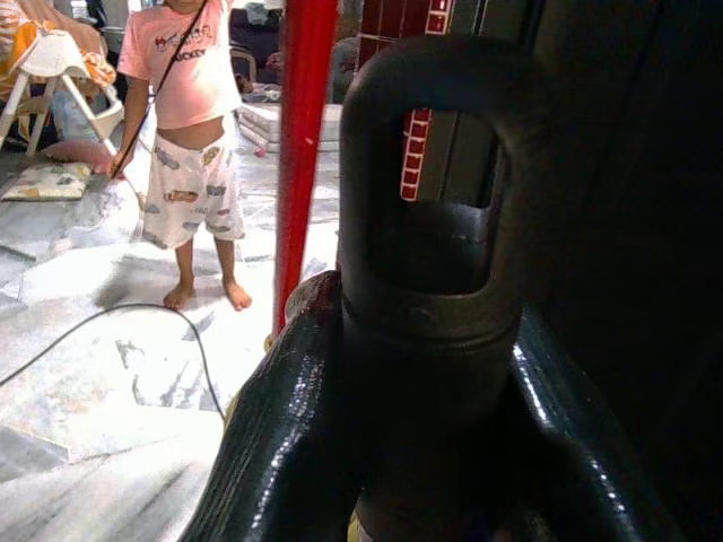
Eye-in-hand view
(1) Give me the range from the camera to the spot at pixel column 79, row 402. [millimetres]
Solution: 1032 mm.
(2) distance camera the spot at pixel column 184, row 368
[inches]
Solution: 45.8 in.
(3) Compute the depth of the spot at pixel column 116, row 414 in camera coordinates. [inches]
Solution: 40.1 in.
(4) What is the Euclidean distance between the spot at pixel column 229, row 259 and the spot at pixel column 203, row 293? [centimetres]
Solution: 14.3 cm.
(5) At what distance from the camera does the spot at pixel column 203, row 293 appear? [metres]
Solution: 1.443 m.
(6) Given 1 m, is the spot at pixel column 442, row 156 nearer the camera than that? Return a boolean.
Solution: True
